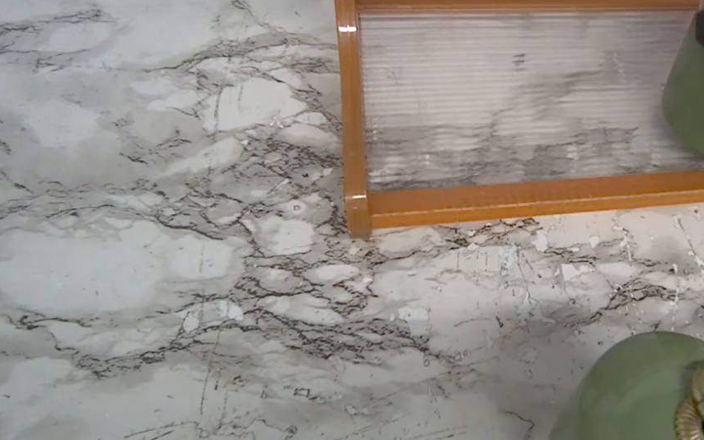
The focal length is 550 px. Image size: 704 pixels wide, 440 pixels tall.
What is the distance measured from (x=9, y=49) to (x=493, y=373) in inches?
13.75

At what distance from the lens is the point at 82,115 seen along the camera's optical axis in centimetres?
37.1

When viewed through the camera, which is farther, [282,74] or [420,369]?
[282,74]

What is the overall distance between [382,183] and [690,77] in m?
0.18

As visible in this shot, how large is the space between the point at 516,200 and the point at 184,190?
18.0 centimetres

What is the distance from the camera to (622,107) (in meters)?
0.34

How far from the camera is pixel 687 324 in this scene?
260mm

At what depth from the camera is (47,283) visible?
313 mm

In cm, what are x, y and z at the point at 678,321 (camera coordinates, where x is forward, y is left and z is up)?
(26.1, -17.1, -5.2)

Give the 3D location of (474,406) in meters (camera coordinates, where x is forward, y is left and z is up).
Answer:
(0.254, -0.058, -0.081)

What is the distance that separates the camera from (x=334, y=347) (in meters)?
0.28

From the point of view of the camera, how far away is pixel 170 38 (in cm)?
40.5

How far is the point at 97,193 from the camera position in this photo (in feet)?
1.12

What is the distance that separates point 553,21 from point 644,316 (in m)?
0.22

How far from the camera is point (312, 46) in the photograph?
39.3 cm

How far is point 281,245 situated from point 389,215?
6.0cm

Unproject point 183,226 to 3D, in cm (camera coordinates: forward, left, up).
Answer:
(32.3, 8.1, -0.3)

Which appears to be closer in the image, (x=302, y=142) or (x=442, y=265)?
(x=442, y=265)

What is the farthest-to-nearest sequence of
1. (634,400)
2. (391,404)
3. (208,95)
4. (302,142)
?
1. (208,95)
2. (302,142)
3. (391,404)
4. (634,400)

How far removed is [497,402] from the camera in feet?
0.83

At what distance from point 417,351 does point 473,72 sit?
0.610ft

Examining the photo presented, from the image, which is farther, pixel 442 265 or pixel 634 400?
pixel 442 265

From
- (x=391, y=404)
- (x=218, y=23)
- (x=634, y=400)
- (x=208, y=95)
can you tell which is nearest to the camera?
(x=634, y=400)
